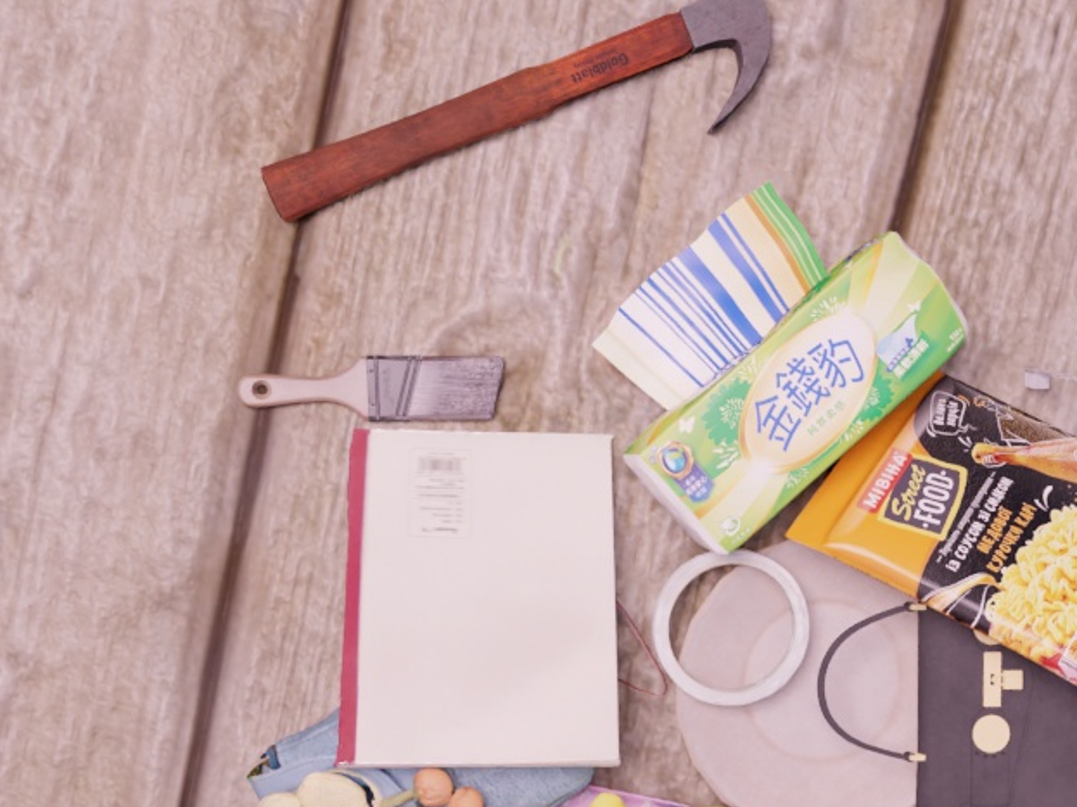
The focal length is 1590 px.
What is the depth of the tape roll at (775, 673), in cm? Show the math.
Opposite edges: (650, 628), (810, 628)
Real size parallel to the image plane: about 9.5 cm
Size in the image = 810 - 650 = 160 px
Distance = focal length * real size / size in the image = 1590 * 9.5 / 160 = 94.4 cm
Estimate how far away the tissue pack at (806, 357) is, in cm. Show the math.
Opposite edges: (631, 470), (894, 233)
Real size parallel to the image plane: about 20.1 cm
Size in the image = sqrt((894 - 631)^2 + (470 - 233)^2) = 354 px
Distance = focal length * real size / size in the image = 1590 * 20.1 / 354 = 90.3 cm
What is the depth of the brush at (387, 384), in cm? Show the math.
Opposite edges: (238, 388), (500, 388)
Real size parallel to the image plane: about 15.2 cm
Size in the image = 500 - 238 = 262 px
Distance = focal length * real size / size in the image = 1590 * 15.2 / 262 = 92.2 cm
